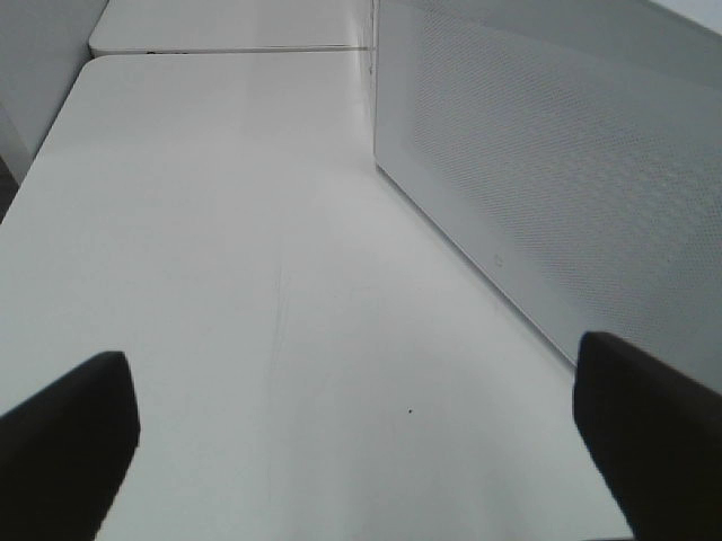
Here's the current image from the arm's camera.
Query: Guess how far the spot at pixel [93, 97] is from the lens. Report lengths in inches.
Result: It's 25.2 inches away.
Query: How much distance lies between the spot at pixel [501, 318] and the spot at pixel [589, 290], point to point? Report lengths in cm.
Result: ~8.8 centimeters
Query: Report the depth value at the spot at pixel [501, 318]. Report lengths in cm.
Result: Approximately 42.6 centimeters.
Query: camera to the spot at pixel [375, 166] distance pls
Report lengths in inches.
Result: Roughly 21.7 inches from the viewpoint.
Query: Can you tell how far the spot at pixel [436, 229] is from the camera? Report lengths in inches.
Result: I'd say 19.3 inches.
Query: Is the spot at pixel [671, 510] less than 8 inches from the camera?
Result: Yes.
